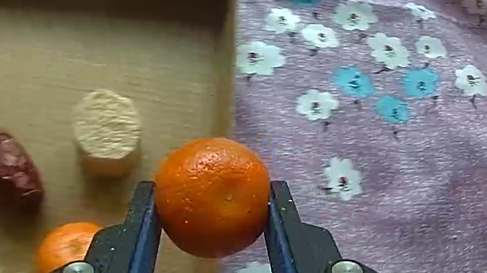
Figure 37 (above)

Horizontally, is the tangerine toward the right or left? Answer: Left.
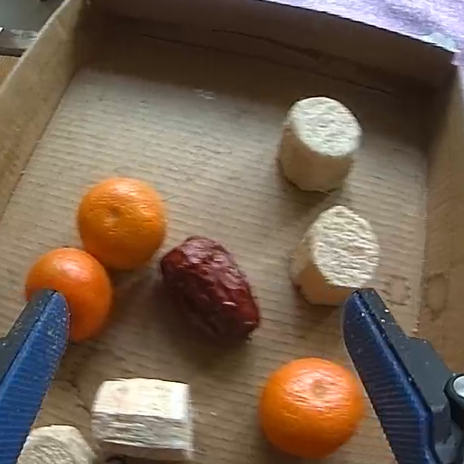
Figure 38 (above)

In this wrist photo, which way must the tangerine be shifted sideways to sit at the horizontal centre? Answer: Right.
